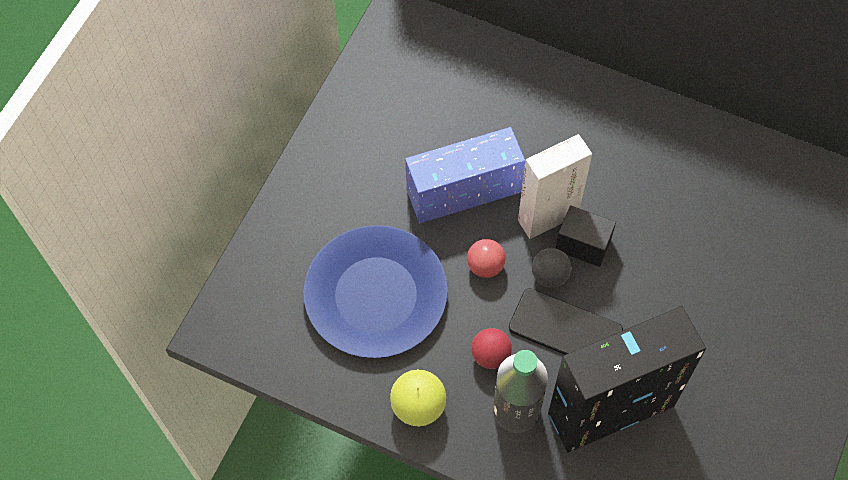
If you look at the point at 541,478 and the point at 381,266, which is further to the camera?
the point at 381,266

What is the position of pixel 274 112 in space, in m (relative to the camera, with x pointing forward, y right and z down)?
(2.124, -0.256, -0.218)

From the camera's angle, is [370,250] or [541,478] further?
[370,250]

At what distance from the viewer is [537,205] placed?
1750 mm

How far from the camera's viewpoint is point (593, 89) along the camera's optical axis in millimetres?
1957

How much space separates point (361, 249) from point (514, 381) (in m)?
0.367

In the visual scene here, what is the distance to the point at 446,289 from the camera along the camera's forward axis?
5.871 ft

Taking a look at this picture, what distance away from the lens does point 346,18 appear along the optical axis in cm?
313.8

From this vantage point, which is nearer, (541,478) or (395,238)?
(541,478)

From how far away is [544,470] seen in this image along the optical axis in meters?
1.694

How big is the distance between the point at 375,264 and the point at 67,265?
443 millimetres

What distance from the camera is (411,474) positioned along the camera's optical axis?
2.631 m

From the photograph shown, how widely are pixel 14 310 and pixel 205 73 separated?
48.92 inches

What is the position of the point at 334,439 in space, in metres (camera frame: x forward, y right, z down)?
(2.665, -0.192, 0.428)

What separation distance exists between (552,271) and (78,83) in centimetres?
70.0

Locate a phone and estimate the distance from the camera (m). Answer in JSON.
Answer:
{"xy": [558, 323], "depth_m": 1.778}

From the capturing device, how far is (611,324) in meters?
1.777

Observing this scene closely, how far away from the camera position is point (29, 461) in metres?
2.652
